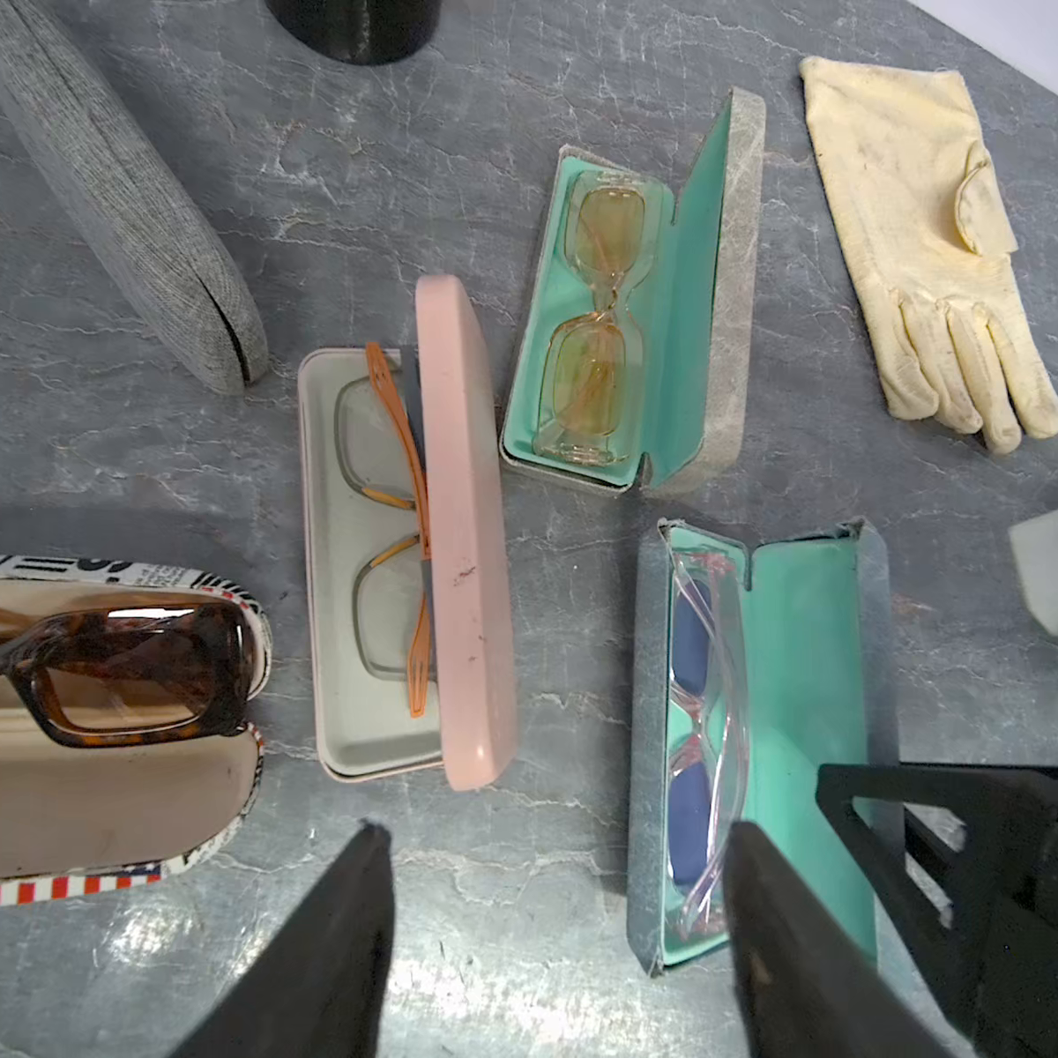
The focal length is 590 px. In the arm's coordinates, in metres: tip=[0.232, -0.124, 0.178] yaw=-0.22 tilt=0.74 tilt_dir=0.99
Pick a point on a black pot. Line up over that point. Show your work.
Black pot: pixel (393, 34)
Spot straight below the gripper: (453, 764)
Offset right in the picture ≈ -0.030 m
Offset up in the picture ≈ 0.307 m
Picture right, in the arm's axes = (cos(yaw), sin(yaw)) = (cos(-0.22), sin(-0.22)) = (0.976, -0.218)
Picture up, in the arm's axes = (-sin(yaw), cos(yaw)) = (0.218, 0.976)
Move = offset right · picture right + offset up · picture up = -0.030 · (0.976, -0.218) + 0.307 · (0.218, 0.976) = (0.038, 0.306) m
Target = tip + move = (0.232, -0.124) + (0.038, 0.306) = (0.270, 0.182) m
Distance to move = √(0.038² + 0.306²) = 0.308 m
Lined up before moving (within 0.02 m)? 0.308 ≥ 0.02, so no
